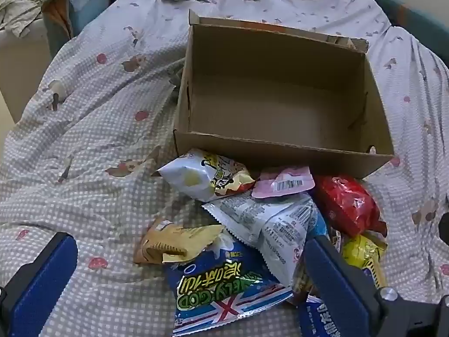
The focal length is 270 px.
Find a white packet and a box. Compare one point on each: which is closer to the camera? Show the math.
White packet: at (276, 226), depth: about 20.9 cm
Box: at (266, 95), depth: about 42.1 cm
Comparison: 20.9 < 42.1
Closer: white packet
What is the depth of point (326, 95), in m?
0.420
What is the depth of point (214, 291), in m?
0.203
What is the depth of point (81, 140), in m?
0.385
